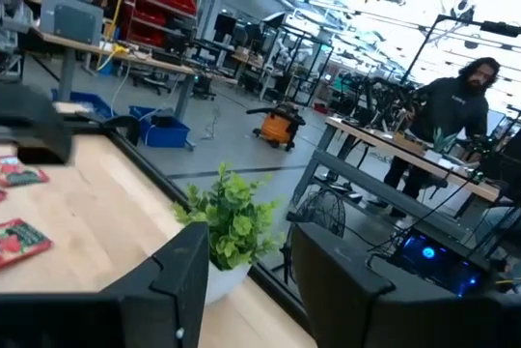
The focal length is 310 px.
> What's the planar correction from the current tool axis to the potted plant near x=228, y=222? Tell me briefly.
You'd move 0.3 cm to the left and 9.8 cm down.
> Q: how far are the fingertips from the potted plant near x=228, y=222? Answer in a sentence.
The potted plant near x=228, y=222 lies roughly 20.3 cm from the fingertips.
